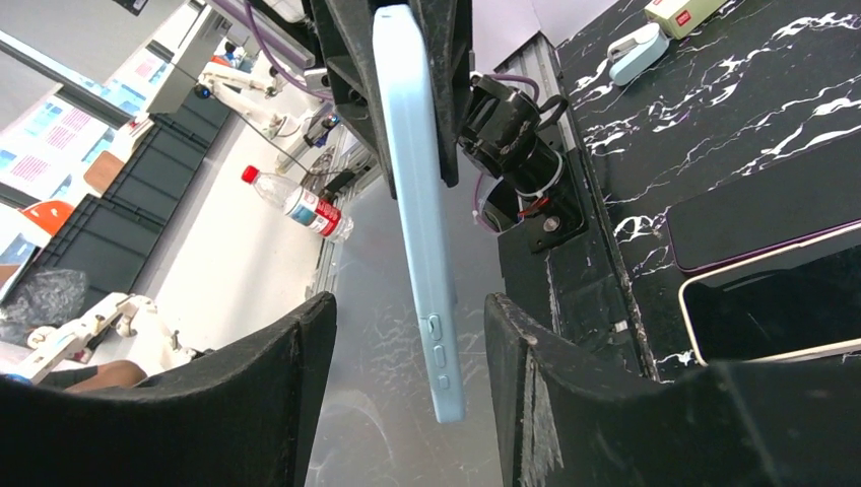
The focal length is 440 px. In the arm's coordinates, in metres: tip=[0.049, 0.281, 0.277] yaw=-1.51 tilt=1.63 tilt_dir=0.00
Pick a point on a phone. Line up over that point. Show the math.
Phone: at (399, 41)
Where the gripper would land: (699, 472)
Gap right in the picture ≈ 0.057 m, ignoring height (the point only appears left of the landing spot because of the viewpoint)
Gap up in the picture ≈ 0.013 m
Picture right, in the arm's axes = (cos(yaw), sin(yaw)) = (cos(-1.51), sin(-1.51)) = (0.061, -0.998)
Picture up, in the arm's axes = (-sin(yaw), cos(yaw)) = (0.998, 0.061)
Move = gap right · picture right + gap up · picture up = 0.057 · (0.061, -0.998) + 0.013 · (0.998, 0.061) = (0.016, -0.056) m
Goal = tip + move = (0.049, 0.281) + (0.016, -0.056) = (0.065, 0.225) m
Distance to move = √(0.016² + (-0.056)²) = 0.058 m
Lined up before moving (within 0.02 m)? 0.058 ≥ 0.02, so no
